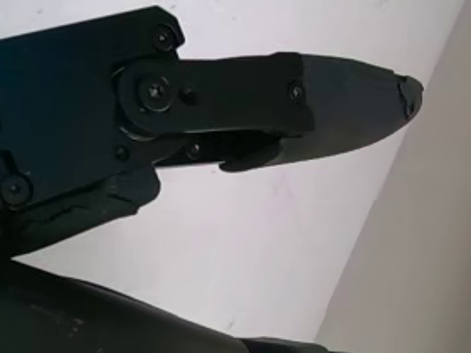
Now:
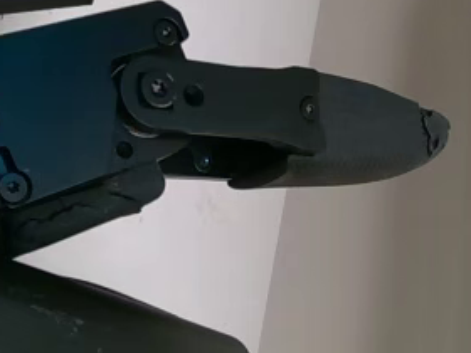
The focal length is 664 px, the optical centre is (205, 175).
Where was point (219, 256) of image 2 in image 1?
[283, 247]
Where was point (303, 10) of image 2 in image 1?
[426, 44]
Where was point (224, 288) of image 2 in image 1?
[281, 282]
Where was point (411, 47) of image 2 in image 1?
out of view
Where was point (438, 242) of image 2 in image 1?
out of view
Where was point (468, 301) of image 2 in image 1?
out of view
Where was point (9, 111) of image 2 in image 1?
on the gripper
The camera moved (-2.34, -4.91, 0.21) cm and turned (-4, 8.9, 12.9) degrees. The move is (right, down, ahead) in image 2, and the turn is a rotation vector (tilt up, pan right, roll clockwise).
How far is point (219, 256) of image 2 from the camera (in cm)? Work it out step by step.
In image 1: (283, 247)
Lens distortion: small
Without the rotation = (283, 247) rotated by (4, -8.9, -12.9) degrees = (189, 193)
Parallax in y = 193 - 256 = -63 px
Pixels from centre = 193 - 175 = 18 px
Depth = (focal length · move down - pixels from centre · move ahead) / parallax = (664 · (-4.91) - 18 · 0.21) / (-63) = (-3260.24 - 3.78) / (-63) = -3264.02 / (-63) = 51.8 cm
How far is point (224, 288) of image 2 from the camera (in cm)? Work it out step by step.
In image 1: (281, 282)
Lens distortion: small
Without the rotation = (281, 282) rotated by (4, -8.9, -12.9) degrees = (195, 227)
Parallax in y = 227 - 288 = -61 px
Pixels from centre = 227 - 175 = 52 px
Depth = (focal length · move down - pixels from centre · move ahead) / parallax = (664 · (-4.91) - 52 · 0.21) / (-61) = (-3260.24 - 10.92) / (-61) = -3271.16 / (-61) = 53.6 cm
